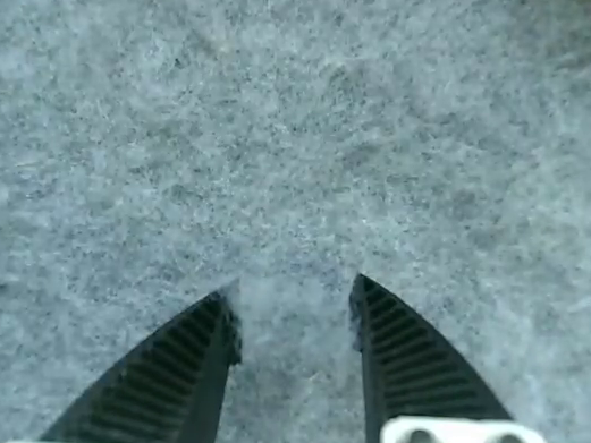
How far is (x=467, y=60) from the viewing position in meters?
0.13

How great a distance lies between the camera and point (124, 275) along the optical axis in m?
0.13

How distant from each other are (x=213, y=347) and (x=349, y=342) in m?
0.04

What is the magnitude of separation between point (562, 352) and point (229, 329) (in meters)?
0.08

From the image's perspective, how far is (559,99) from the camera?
0.13 metres

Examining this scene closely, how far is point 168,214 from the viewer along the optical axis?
132mm

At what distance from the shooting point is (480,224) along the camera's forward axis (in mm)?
131

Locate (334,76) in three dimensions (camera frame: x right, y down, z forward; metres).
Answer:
(0.010, -0.038, 0.133)

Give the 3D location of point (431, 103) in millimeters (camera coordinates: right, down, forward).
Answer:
(35, -30, 133)

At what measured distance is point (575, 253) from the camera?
131 millimetres

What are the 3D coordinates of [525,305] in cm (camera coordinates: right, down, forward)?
(5.7, 2.1, 13.1)

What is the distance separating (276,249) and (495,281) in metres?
0.06

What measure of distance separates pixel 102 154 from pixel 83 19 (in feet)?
0.12

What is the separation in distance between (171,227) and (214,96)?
0.04 metres

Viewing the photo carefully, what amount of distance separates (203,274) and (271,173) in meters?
0.03

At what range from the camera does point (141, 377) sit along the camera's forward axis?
0.303 feet

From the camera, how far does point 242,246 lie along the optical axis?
132mm

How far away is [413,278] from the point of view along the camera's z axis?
131mm
